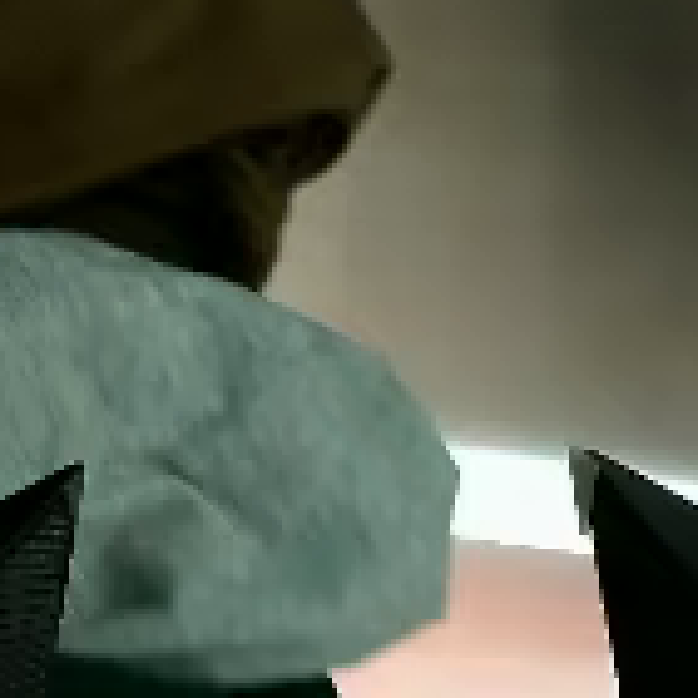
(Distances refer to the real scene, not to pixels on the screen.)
How far is pixel (631, 353) away from pixel (522, 502)? Roughly is fine. Tell me briefly. Answer: I get 74 millimeters.
Please report the distance between the lens and pixel (363, 146). Roughly is fine. Tell me briefly. Answer: 456 millimeters or so.
If I'm looking through this camera, how far away is pixel (497, 225)? Roughly is fine. Tell me briefly. Answer: Looks like 459 millimeters.
Determine whether pixel (403, 81) is located at a distance greater than 910 millimeters from the camera. (Y/N) Answer: N.
Compute the norm of the vector from pixel (532, 27) to pixel (363, 146). Roughly is fine. Tell me briefly. Answer: Roughly 92 millimeters in a straight line.
Please verify whether the lens is less than 300 millimeters from pixel (591, 210). (Y/N) Answer: N.
Pixel (403, 81) and pixel (591, 210): distance? Roughly is fine. Tell me briefly. Answer: Roughly 90 millimeters in a straight line.
